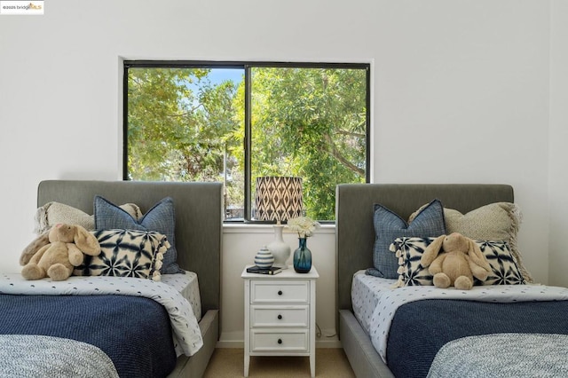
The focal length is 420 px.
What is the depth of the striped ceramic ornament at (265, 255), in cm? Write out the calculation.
Edge pixels: (264, 246), (264, 268)
Physical span ≈ 13.8 cm
Apparent span = 268 - 246 = 22 px
Depth = focal length · physical span / apparent span = 420 · 13.8 / 22 = 263.5 cm
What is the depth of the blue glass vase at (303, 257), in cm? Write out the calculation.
Edge pixels: (302, 237), (302, 273)
Physical span ≈ 22.3 cm
Apparent span = 273 - 237 = 36 px
Depth = focal length · physical span / apparent span = 420 · 22.3 / 36 = 260.2 cm
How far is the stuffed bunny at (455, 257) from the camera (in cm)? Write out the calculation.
Edge pixels: (439, 236), (469, 289)
Physical span ≈ 31.4 cm
Apparent span = √((469 - 439)² + (289 - 236)²) = 61 px
Depth = focal length · physical span / apparent span = 420 · 31.4 / 61 = 216.2 cm
